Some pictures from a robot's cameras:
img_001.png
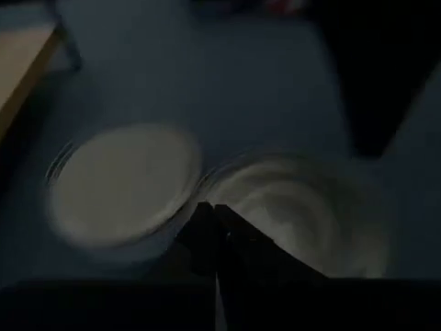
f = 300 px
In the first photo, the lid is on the left.
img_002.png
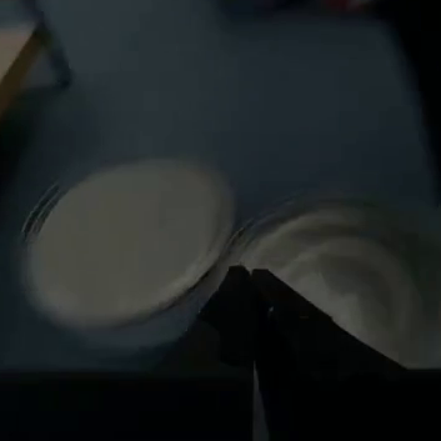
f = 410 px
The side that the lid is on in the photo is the left.
